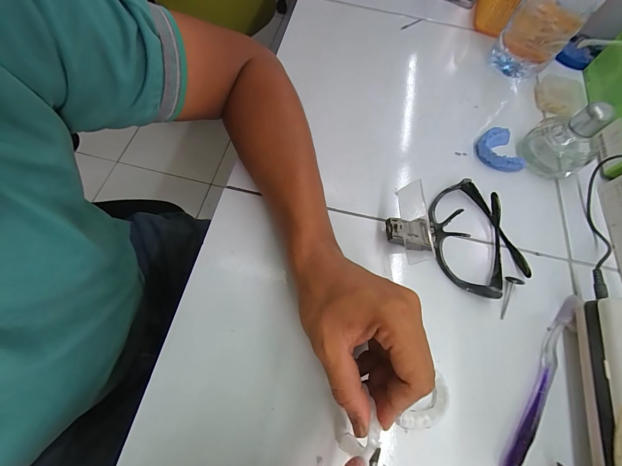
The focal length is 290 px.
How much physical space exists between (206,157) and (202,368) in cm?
111.8

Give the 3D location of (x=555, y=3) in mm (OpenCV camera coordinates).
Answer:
(330, -309, 398)

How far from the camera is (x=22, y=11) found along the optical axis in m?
0.174

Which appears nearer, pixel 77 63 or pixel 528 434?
pixel 77 63

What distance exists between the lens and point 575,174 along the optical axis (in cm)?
36.5

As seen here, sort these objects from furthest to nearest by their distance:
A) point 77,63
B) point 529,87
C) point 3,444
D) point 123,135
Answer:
point 123,135, point 529,87, point 3,444, point 77,63

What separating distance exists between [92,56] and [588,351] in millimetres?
478

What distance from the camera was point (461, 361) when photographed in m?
0.280

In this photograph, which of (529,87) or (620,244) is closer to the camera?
(620,244)

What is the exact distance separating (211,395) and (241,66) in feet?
1.035

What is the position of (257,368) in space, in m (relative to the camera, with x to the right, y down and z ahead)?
(-0.048, 0.121, 0.264)

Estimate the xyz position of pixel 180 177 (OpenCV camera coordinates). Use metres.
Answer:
(-0.557, -0.236, 1.259)

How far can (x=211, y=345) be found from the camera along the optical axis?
0.266 meters

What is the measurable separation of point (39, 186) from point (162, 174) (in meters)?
1.139

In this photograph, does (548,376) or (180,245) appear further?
(180,245)

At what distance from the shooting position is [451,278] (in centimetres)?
30.9

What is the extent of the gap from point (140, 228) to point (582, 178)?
26.45 inches

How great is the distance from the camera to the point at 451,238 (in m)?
0.336

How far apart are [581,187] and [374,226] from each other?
270 millimetres

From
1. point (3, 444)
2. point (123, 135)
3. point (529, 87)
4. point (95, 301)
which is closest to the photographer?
point (3, 444)

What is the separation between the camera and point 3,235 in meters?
0.208

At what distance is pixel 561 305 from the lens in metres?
0.309

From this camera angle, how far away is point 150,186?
125.8 cm
